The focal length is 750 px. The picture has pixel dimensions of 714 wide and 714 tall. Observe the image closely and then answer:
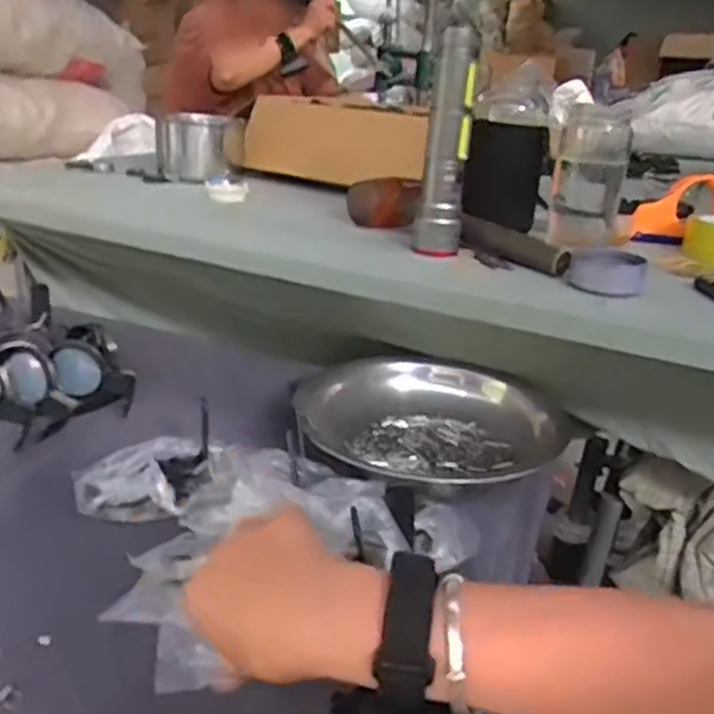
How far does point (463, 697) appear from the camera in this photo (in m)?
0.334

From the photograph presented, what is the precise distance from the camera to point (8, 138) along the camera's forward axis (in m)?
2.557

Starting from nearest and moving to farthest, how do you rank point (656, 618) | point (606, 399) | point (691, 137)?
point (656, 618)
point (606, 399)
point (691, 137)

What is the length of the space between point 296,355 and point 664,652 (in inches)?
25.87

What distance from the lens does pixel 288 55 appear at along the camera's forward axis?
1.620m

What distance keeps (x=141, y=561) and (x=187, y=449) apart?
0.143 m

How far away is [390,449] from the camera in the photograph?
2.431 ft

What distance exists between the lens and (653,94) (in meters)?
1.668

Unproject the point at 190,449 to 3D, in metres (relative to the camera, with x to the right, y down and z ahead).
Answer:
(-0.148, 0.082, 0.666)

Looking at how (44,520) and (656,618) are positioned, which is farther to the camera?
(44,520)

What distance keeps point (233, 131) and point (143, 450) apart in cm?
58.9

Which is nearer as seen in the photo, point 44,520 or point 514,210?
point 44,520

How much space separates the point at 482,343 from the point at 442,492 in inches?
8.74

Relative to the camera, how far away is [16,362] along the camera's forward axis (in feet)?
2.537

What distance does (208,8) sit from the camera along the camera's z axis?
5.689 feet

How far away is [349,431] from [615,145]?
390 millimetres

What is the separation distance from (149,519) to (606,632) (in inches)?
15.67

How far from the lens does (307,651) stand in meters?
0.344

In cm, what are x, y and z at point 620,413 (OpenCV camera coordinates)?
(27.5, 5.9, 77.9)

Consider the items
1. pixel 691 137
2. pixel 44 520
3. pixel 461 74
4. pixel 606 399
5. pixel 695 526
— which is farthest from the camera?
pixel 691 137

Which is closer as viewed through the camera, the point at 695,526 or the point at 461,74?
the point at 461,74

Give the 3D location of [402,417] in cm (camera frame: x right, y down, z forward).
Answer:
(4.9, 6.5, 80.1)

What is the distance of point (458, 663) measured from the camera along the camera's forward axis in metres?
0.324
